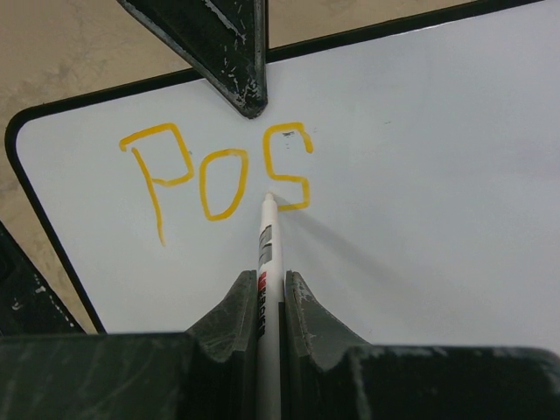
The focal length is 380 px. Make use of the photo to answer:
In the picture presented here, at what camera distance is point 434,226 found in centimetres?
19.5

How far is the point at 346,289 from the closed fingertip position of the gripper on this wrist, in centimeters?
8.0

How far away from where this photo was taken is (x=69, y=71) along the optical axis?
17.11 inches

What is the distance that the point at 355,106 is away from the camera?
6.86 inches

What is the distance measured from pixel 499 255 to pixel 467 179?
0.048 m

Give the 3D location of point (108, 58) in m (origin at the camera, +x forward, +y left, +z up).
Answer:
(0.428, 0.194, 0.172)

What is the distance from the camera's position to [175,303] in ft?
0.745

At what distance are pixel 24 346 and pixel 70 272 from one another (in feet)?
0.704

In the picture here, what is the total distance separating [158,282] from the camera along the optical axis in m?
0.221

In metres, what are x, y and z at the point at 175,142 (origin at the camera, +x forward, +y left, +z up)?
(0.186, 0.051, 0.033)

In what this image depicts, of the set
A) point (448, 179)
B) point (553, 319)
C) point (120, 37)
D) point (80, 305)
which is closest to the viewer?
point (448, 179)

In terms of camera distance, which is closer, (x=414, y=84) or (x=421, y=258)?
(x=414, y=84)

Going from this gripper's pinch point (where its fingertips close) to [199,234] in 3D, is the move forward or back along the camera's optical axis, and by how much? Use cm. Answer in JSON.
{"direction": "forward", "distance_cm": 5.8}

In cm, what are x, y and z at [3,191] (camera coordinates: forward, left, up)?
(42.0, 31.0, 2.1)

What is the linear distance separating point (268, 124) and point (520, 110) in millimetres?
114

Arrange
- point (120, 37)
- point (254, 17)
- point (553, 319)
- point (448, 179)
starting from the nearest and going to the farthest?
1. point (254, 17)
2. point (448, 179)
3. point (553, 319)
4. point (120, 37)

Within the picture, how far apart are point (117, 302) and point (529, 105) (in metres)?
0.241

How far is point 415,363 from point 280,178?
161 millimetres

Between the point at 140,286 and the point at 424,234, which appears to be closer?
the point at 424,234

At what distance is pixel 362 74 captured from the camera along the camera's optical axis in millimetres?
169

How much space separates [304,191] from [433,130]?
0.067 meters

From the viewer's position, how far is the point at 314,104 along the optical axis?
0.575ft

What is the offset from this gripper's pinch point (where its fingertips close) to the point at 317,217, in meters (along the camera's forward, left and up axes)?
(0.050, -0.022, 0.024)

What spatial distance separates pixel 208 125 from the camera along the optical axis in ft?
0.597

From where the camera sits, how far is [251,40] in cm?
16.2

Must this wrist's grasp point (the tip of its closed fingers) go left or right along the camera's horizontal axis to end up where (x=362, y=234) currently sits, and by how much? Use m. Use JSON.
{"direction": "right", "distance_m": 0.046}

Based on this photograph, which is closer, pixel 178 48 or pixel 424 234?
pixel 178 48
